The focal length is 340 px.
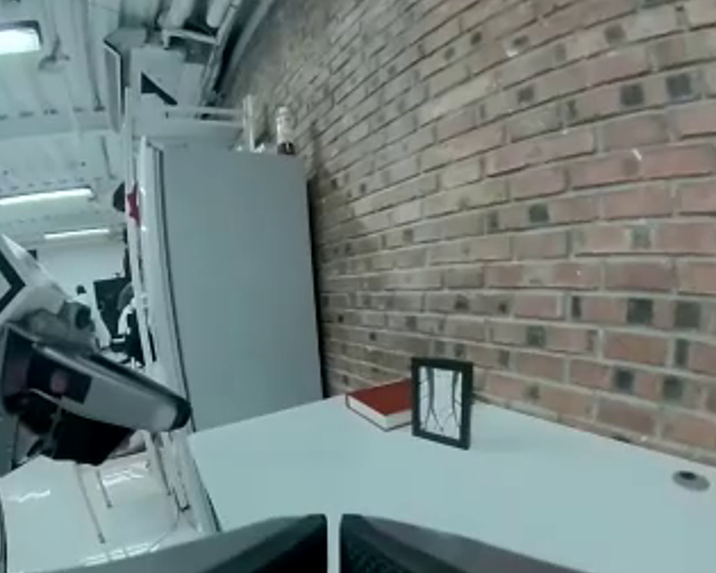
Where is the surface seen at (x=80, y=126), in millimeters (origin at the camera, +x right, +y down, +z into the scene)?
(-2584, -1649, 2674)

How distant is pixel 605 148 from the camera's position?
0.518 metres

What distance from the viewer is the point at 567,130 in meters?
0.572

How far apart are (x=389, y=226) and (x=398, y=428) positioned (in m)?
0.576

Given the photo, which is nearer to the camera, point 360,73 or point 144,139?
point 144,139

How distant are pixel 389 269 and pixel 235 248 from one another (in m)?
0.498

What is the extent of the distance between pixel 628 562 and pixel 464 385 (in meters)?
0.338

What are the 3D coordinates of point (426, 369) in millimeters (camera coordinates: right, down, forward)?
(120, 142, 579)

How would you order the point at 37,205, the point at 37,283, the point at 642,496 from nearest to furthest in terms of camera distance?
the point at 37,283 → the point at 642,496 → the point at 37,205

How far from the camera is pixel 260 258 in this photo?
1130 millimetres

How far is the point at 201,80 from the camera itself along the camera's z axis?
2.230 metres

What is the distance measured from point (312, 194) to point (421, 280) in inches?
26.11

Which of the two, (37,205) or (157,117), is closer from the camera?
(157,117)

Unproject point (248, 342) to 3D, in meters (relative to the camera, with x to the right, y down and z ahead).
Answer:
(-0.361, 0.178, 1.090)

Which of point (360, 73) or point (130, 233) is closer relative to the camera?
point (360, 73)

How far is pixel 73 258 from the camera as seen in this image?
3596mm

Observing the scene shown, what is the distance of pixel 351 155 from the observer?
3.695ft

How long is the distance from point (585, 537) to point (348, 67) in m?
1.331

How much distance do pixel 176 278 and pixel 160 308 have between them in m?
0.104

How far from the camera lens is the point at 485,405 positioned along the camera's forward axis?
0.721 meters

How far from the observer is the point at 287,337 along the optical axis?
3.842ft

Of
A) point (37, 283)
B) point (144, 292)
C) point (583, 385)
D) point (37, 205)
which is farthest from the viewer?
point (37, 205)

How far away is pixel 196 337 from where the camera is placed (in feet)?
3.259
